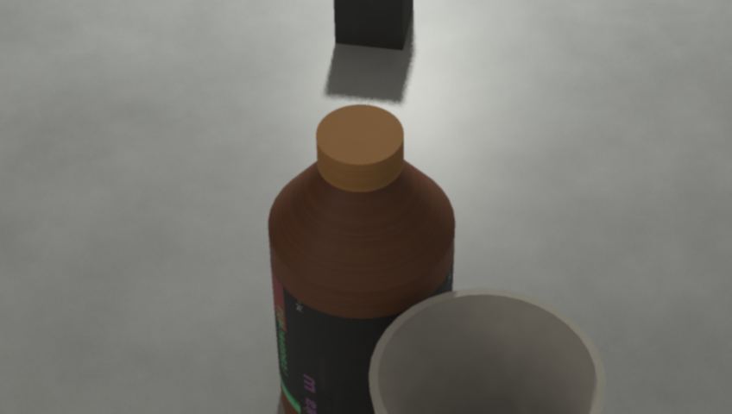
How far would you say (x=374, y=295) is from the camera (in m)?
0.55

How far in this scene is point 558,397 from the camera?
56.3 centimetres

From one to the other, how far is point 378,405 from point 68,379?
176 mm

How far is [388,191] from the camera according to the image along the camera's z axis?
1.778 feet

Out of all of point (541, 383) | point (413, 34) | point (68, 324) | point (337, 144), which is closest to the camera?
point (337, 144)

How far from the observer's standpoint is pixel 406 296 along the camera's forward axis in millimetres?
552

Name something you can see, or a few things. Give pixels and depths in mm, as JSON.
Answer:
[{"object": "bottle", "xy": [352, 258], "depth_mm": 543}]

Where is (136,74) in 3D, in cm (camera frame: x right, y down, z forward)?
(-11.2, -6.5, 77.5)

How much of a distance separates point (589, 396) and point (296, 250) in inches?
4.42

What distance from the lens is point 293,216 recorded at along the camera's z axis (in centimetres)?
55.5

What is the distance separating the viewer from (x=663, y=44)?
787 millimetres

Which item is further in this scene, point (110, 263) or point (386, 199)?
point (110, 263)

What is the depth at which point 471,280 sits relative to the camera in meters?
0.68

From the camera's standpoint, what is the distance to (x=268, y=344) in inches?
25.83

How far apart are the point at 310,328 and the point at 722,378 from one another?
182mm

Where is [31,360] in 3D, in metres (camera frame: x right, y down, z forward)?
(-0.138, 0.063, 0.652)

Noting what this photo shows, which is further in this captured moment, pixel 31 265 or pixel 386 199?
pixel 31 265

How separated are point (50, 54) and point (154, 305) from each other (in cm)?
17.8
